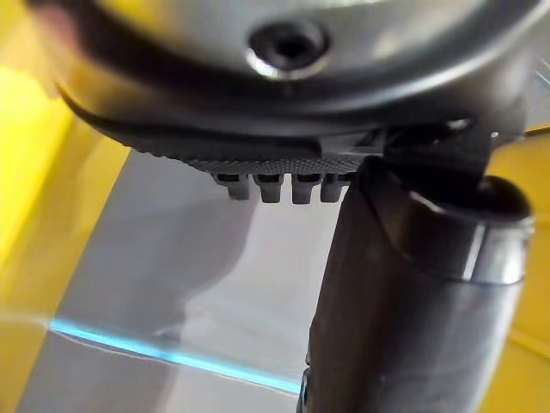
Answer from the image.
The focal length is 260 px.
**Question:** What's the range from the camera to pixel <337, 349> (m)?
**Answer:** Around 0.061 m.

**Question:** How far does pixel <454, 255> lie from the point of view of this shot (m)?
**Answer:** Estimated at 0.043 m.

**Question:** What depth does the camera see pixel <155, 148> at (m)?
**Answer:** I'd say 0.063 m.

